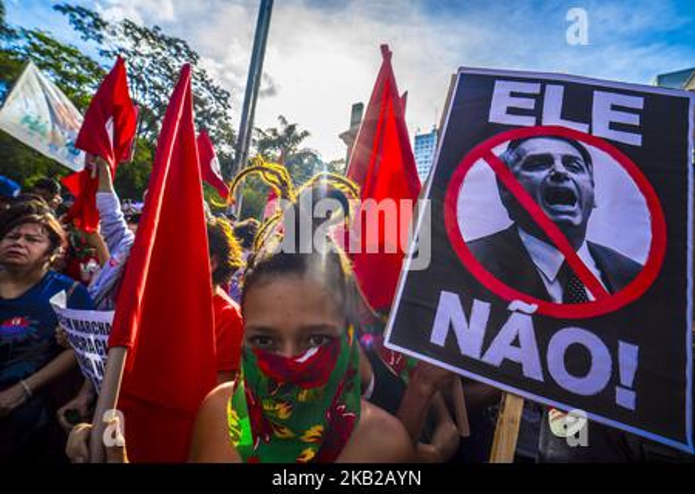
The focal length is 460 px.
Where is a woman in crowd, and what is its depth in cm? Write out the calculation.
Location: (294, 371)
Edge pixels: (275, 460), (346, 201)
Size in pixels = sqrt((346 - 275)^2 + (460 - 201)^2) = 269 px
True size ≈ 46.8 cm
Distance from the camera = focal length * true size / size in pixels = 460 * 46.8 / 269 = 80.0 cm
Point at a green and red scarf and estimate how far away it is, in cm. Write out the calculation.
Location: (297, 403)
Edge pixels: (232, 443), (357, 365)
Size in pixels = sqrt((357 - 232)^2 + (443 - 365)^2) = 147 px
True size ≈ 25.6 cm
Distance from the camera = focal length * true size / size in pixels = 460 * 25.6 / 147 = 80.1 cm
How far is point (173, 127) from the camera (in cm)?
91.5
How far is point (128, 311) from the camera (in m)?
0.786
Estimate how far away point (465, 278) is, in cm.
87.8
